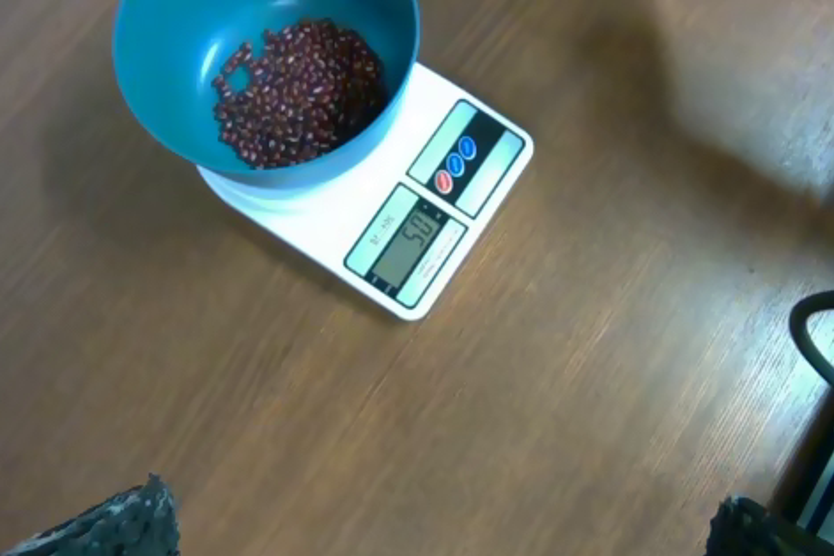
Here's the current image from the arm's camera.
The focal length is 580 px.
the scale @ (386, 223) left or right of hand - Left
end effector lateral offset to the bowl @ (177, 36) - Left by 7 in
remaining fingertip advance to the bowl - 13 in
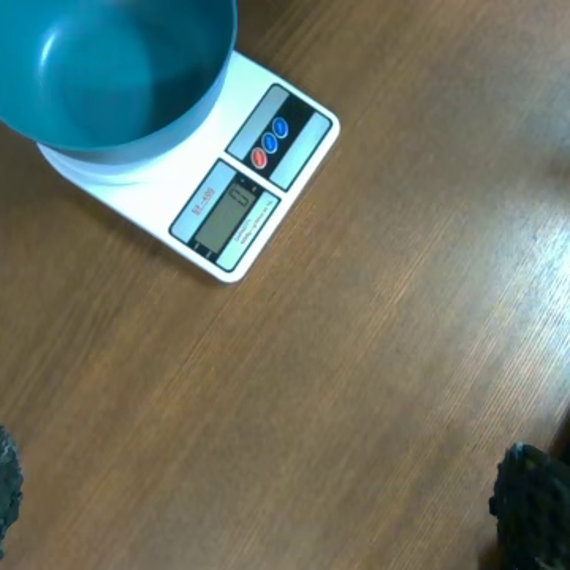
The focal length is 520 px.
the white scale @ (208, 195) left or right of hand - Left
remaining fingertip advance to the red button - 12 in
